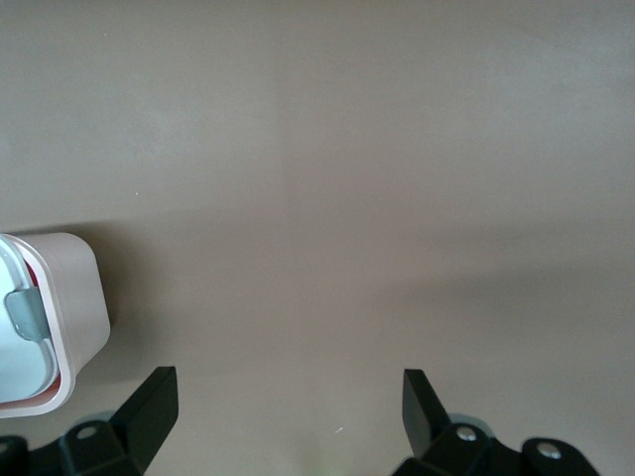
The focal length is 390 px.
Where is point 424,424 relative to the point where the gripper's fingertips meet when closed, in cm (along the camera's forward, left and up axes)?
(-4.4, -4.3, 0.2)

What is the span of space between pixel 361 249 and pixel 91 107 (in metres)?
0.441

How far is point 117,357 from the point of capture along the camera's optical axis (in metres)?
0.627

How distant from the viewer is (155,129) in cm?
54.9

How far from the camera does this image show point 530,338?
598 millimetres

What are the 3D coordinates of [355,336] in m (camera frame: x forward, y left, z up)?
(0.606, -0.056, -0.153)

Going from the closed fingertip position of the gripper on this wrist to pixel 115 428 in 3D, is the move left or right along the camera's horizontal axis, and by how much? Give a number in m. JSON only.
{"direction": "left", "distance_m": 0.049}

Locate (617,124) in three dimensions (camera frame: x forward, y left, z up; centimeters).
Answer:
(52.9, -41.4, 16.0)

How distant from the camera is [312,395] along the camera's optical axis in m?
0.630

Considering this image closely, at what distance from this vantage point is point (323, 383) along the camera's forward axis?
0.625m

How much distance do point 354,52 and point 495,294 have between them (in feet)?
1.345

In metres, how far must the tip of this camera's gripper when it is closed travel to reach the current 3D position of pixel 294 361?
0.476

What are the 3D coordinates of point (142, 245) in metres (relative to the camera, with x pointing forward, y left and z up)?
(0.586, 0.272, -0.009)

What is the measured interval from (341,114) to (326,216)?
0.480 ft

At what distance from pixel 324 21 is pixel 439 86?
0.179m

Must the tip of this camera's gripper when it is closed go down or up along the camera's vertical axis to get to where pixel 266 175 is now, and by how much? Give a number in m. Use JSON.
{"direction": "up", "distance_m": 0.153}

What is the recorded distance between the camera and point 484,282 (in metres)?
0.582

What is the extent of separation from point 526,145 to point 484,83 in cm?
10.5

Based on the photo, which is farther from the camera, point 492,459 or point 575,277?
point 575,277

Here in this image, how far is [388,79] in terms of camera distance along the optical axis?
526mm

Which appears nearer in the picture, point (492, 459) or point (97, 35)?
point (492, 459)

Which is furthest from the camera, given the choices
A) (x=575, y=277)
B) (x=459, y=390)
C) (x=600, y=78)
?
(x=459, y=390)

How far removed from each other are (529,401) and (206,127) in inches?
26.04

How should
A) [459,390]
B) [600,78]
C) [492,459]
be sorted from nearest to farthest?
[492,459] → [600,78] → [459,390]

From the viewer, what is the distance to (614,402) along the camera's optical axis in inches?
24.23

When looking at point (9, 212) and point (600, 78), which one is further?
point (9, 212)

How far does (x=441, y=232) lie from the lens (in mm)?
568
